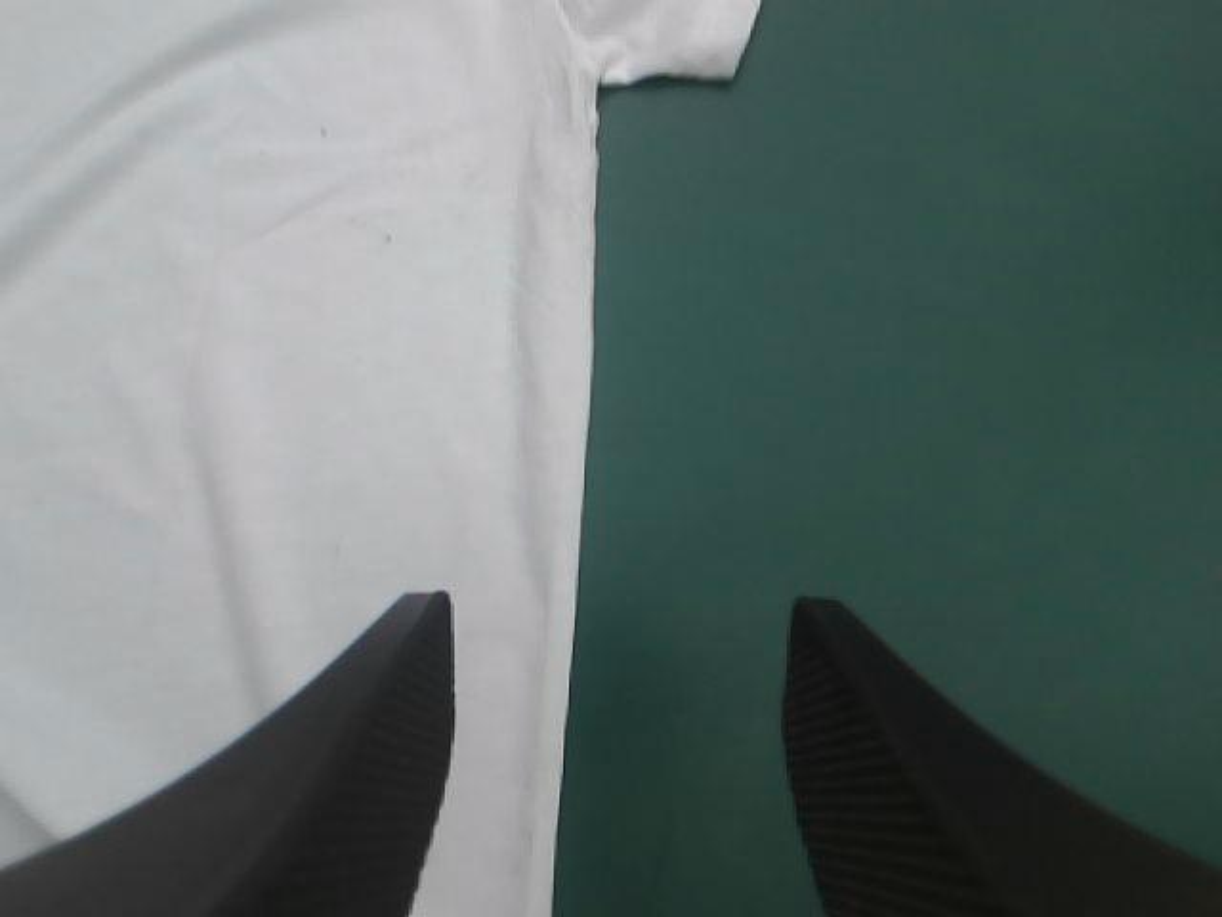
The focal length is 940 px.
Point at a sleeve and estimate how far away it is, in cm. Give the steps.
Position in the image: (634, 39)
Endpoints: (579, 42), (745, 42)
Size in the image = 745 - 579 = 166 px
True size: about 7.1 cm
Depth = focal length * true size / size in the image = 940 * 7.1 / 166 = 40.2 cm
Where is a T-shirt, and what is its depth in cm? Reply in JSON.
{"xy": [298, 220], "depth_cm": 37.9}
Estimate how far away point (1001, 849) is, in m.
0.068
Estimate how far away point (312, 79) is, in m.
0.392
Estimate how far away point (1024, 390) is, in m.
0.376
